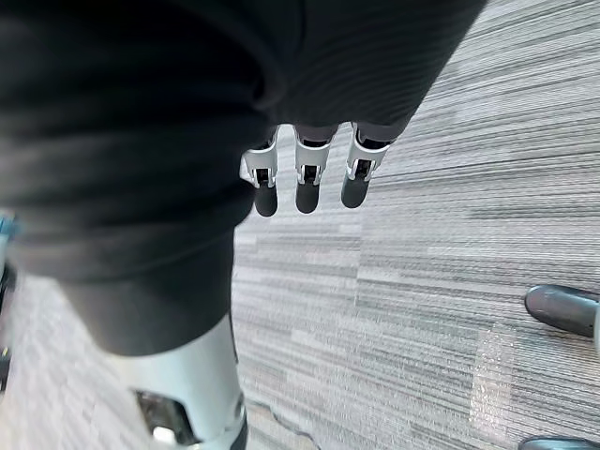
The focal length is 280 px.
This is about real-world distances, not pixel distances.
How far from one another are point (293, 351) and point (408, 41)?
0.789 metres

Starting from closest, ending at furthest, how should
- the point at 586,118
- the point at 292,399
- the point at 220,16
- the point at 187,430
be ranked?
the point at 220,16 → the point at 187,430 → the point at 586,118 → the point at 292,399

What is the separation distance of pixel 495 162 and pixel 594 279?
24.4 cm

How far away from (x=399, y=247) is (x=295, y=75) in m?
0.605

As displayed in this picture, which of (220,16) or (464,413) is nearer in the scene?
(220,16)

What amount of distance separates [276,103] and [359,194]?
0.126 m

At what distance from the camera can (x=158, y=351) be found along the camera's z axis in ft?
0.194

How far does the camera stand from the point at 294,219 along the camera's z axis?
0.827 m

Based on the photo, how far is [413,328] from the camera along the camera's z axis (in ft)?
1.905

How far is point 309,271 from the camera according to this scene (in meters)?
0.767

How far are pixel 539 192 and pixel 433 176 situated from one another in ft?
0.579

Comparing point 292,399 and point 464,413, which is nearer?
point 464,413

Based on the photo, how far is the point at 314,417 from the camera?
0.695 meters

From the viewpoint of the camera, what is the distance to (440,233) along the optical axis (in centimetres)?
57.1

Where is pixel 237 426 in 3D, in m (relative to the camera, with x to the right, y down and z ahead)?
(-0.015, 0.052, 0.078)

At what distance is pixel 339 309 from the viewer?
0.694 meters

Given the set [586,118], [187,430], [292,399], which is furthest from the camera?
[292,399]

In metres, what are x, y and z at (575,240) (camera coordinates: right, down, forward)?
(0.448, 0.006, 0.444)

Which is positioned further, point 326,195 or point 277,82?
point 326,195

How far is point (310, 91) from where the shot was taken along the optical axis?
70 millimetres

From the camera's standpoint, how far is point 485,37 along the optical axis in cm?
57.2

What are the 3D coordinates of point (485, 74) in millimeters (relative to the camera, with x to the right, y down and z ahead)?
(385, -325, 563)

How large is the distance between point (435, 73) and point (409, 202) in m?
0.585
